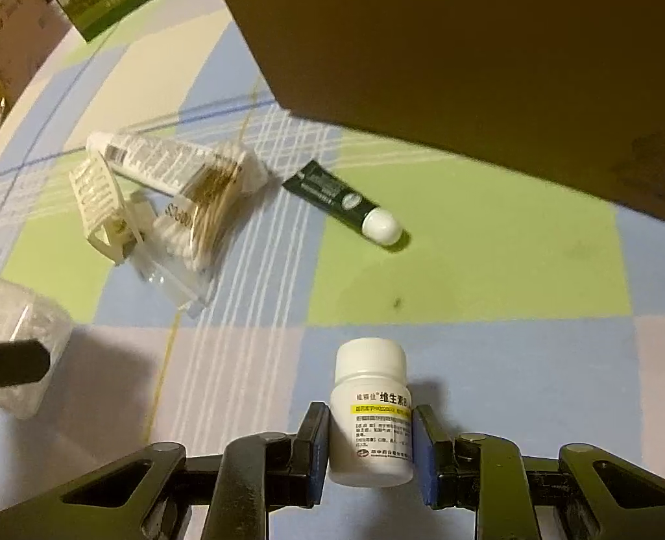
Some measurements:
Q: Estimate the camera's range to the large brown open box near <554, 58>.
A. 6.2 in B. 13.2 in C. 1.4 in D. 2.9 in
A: A
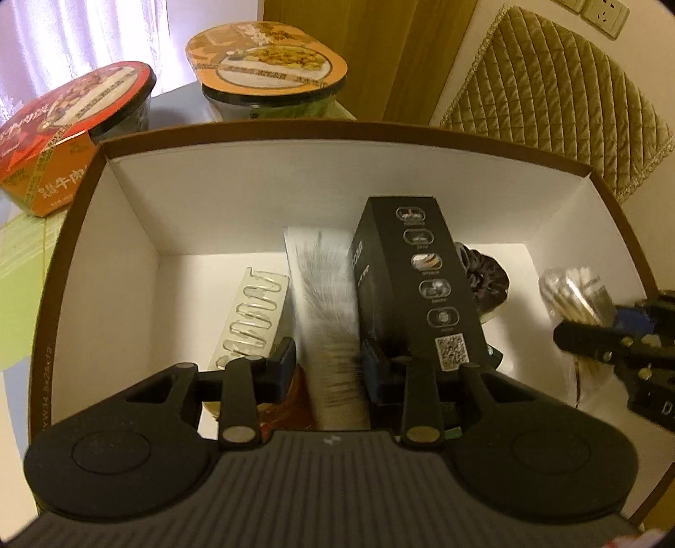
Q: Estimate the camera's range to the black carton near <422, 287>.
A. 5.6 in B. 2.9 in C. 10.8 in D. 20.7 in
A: A
